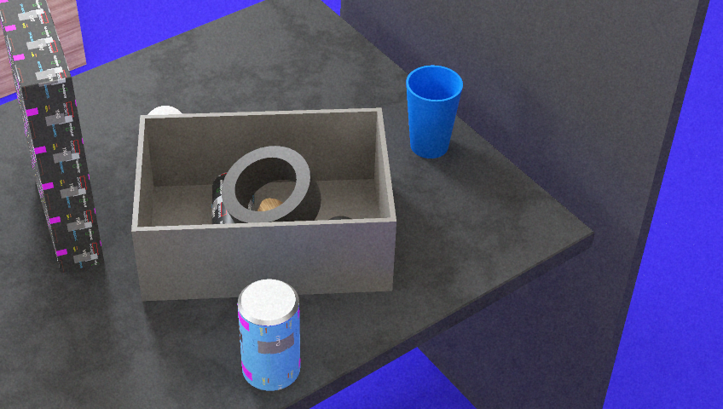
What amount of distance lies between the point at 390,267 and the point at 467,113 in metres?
0.46

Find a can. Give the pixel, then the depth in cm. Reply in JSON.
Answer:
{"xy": [269, 334], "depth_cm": 134.7}

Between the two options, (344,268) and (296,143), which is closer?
(344,268)

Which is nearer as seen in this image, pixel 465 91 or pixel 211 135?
pixel 211 135

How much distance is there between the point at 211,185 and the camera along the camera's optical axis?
1.65 meters

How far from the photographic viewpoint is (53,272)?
5.059ft

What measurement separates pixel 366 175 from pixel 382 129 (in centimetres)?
11.7

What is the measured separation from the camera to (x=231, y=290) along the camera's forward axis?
1510 mm

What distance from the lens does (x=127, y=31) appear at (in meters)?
3.04

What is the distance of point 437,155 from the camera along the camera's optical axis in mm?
1701

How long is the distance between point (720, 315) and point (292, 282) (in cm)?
122.0

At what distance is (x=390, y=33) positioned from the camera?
6.513ft

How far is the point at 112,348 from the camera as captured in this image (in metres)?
1.46

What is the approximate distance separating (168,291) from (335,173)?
28.6cm

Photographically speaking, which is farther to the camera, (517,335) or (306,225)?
(517,335)

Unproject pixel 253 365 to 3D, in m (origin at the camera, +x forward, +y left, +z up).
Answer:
(1.392, 0.118, -0.176)

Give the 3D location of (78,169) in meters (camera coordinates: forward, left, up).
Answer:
(1.439, 0.321, 0.039)

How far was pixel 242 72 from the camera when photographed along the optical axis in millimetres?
1824
